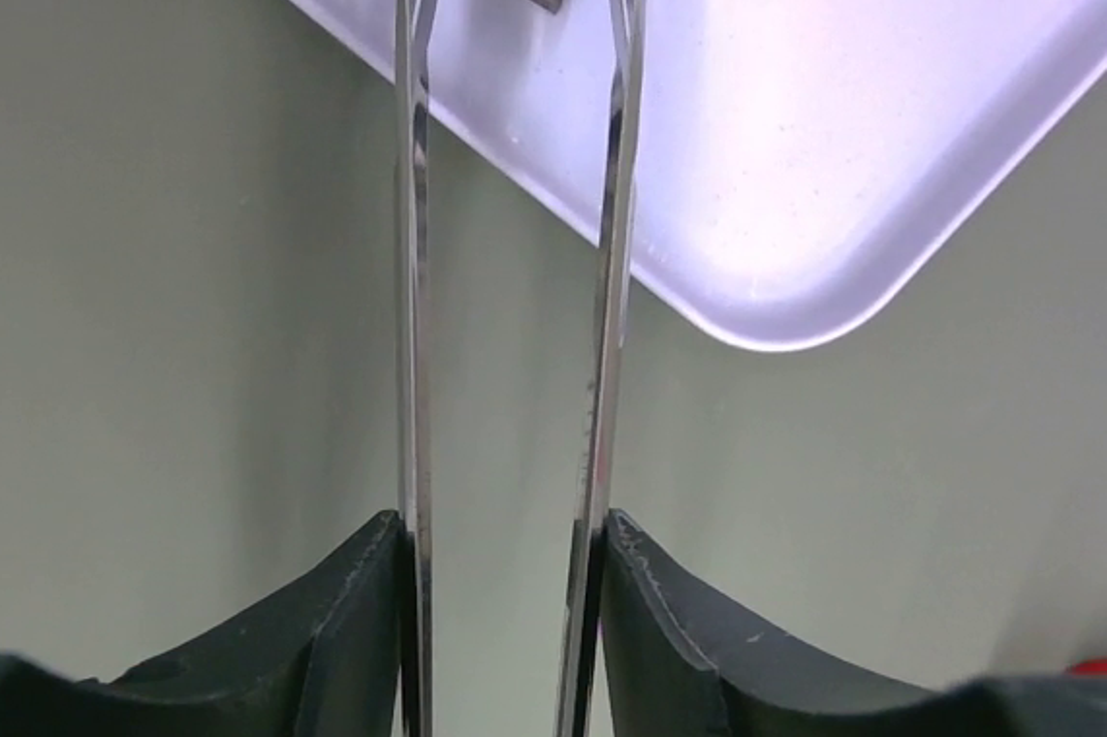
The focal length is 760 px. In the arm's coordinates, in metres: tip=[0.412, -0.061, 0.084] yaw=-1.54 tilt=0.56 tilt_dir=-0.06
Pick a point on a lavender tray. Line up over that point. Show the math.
Lavender tray: pixel (797, 140)
Spot straight below the gripper: (492, 430)
Error right in the picture ≈ 0.076 m
Error up in the picture ≈ 0.075 m
Picture right, in the arm's axes = (cos(yaw), sin(yaw)) = (cos(-1.54), sin(-1.54)) = (0.031, -1.000)
Picture up, in the arm's axes = (-sin(yaw), cos(yaw)) = (1.000, 0.031)
Move = error right × picture right + error up × picture up = 0.076 × (0.031, -1.000) + 0.075 × (1.000, 0.031) = (0.077, -0.074) m
Target = tip + move = (0.412, -0.061) + (0.077, -0.074) = (0.489, -0.135) m
Distance to move = √(0.077² + (-0.074)²) = 0.107 m
Lined up already (within 0.02 m)? 0.107 ≥ 0.02, so no
